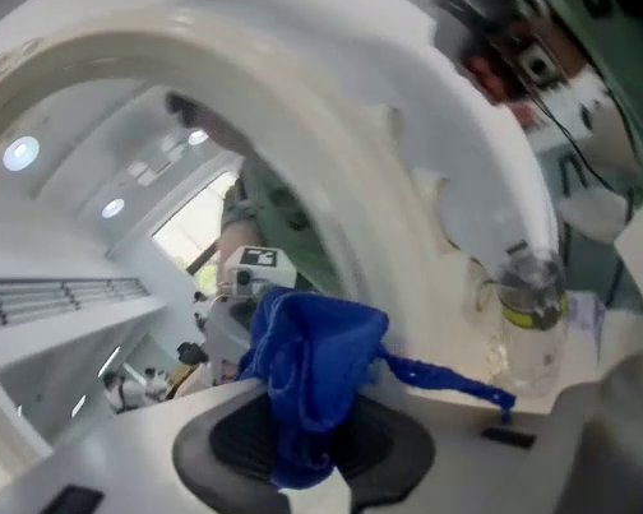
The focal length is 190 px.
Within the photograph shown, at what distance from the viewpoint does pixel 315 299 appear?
96 millimetres

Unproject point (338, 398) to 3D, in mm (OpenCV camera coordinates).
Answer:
(9, 63, 73)

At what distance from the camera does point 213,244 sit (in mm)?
4170

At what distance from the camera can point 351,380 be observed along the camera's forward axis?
2.99 inches

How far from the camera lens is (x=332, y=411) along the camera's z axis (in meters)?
0.072

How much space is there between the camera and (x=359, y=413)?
0.067 metres

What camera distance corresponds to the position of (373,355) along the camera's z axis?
0.272ft

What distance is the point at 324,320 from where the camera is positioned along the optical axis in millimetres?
93

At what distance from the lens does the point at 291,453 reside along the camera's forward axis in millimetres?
65

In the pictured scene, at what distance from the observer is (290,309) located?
95 millimetres
